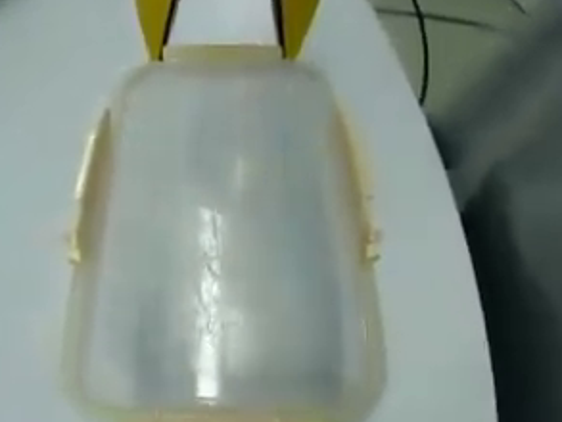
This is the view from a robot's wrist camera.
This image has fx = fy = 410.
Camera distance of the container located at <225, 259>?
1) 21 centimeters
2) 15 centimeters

1)

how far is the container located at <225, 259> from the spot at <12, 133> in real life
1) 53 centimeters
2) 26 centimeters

2)

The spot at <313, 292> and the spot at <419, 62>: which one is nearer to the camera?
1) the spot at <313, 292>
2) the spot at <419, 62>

1)

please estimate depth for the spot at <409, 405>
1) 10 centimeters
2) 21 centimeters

2)

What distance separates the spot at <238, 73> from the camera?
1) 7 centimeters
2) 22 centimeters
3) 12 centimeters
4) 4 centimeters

2)

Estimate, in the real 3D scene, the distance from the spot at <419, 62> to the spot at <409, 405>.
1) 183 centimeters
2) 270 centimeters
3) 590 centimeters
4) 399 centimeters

1)

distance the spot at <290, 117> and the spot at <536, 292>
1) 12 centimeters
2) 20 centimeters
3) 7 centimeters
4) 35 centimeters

2)

